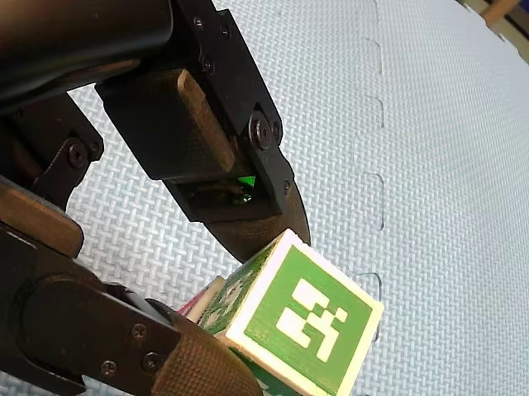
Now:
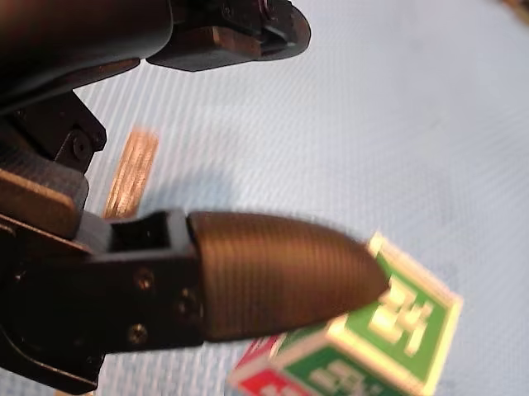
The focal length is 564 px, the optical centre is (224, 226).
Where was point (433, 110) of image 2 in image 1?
[416, 104]
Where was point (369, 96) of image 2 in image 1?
[348, 84]
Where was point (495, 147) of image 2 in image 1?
[481, 145]
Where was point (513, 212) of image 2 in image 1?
[497, 213]
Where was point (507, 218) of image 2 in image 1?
[489, 219]
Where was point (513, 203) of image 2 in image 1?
[498, 204]
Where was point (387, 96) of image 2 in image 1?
[367, 85]
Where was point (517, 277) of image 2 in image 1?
[498, 281]
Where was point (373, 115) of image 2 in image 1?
[350, 104]
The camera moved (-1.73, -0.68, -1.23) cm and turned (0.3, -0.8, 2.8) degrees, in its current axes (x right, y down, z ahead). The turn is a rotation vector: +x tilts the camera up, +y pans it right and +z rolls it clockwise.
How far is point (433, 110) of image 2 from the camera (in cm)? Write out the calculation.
Same point in image 1: (416, 104)
Lens distortion: too large to triangulate
Depth by eye ≈ 39.6 cm
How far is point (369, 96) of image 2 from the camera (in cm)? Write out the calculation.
Same point in image 1: (348, 84)
Lens distortion: too large to triangulate
Depth by eye ≈ 37.0 cm
